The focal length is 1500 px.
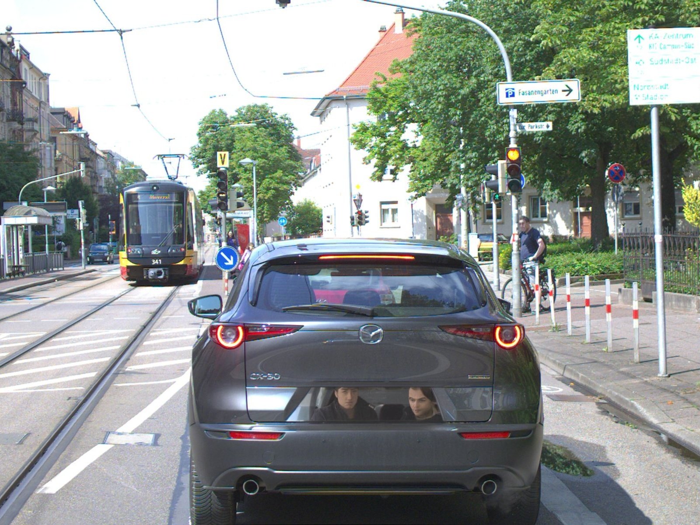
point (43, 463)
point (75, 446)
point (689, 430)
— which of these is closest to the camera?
point (43, 463)

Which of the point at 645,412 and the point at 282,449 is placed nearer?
the point at 282,449

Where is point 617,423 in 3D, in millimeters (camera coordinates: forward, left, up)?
(12991, -2309, -1379)

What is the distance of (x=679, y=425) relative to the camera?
41.7 feet

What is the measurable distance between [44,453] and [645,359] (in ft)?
26.9

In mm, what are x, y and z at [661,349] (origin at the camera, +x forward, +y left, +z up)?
(18618, -3863, -1068)

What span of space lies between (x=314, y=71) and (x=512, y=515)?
54.7 metres

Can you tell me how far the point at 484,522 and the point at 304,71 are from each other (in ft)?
178

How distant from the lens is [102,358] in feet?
61.6

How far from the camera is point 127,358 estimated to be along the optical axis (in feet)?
62.8

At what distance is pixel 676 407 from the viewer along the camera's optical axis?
43.6 ft

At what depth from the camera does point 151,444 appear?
447 inches

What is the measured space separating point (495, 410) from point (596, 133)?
38.9 m

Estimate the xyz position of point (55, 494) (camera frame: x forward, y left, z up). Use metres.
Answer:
(8.92, 1.76, -1.37)

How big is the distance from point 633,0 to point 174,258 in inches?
722

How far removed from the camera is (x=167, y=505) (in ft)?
28.4

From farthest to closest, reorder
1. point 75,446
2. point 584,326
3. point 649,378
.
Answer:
point 584,326
point 649,378
point 75,446

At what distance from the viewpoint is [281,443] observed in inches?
278

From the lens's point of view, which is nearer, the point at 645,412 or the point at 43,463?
the point at 43,463

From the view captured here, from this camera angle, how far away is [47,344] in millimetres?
21690

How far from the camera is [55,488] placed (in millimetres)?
9060

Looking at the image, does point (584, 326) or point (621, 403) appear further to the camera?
point (584, 326)

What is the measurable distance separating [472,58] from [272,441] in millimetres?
41978
